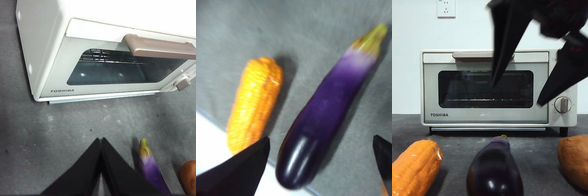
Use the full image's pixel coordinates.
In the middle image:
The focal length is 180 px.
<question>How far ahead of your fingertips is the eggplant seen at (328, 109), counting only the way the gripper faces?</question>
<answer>6.4 cm more.</answer>
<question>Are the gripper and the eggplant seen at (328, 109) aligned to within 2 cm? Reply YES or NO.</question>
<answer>YES</answer>
